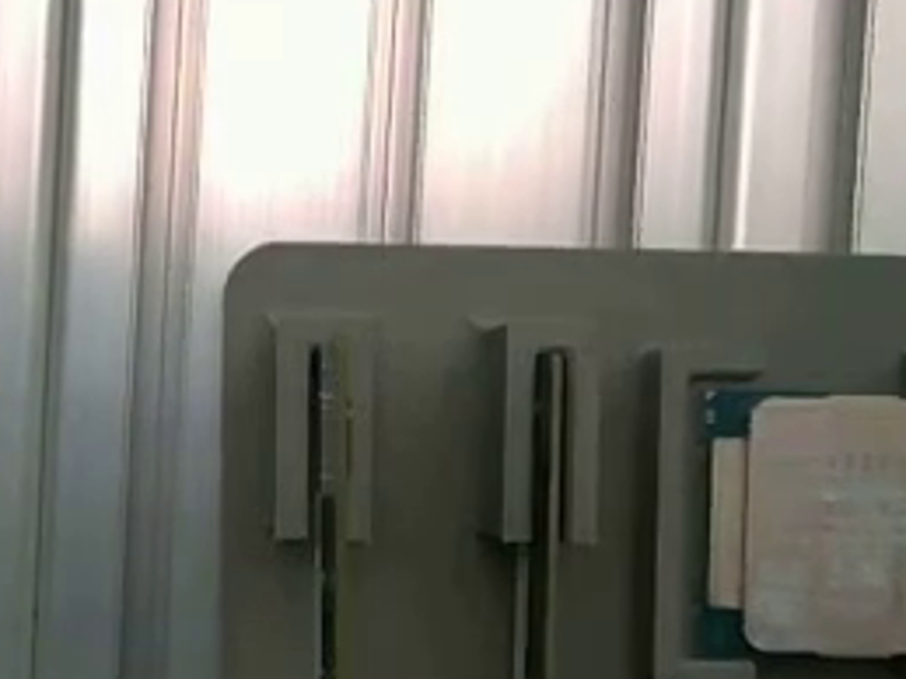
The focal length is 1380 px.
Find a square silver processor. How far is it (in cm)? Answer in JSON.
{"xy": [855, 505], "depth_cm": 22.7}
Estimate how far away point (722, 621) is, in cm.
22.9
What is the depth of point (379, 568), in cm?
23.8
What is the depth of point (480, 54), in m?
0.246
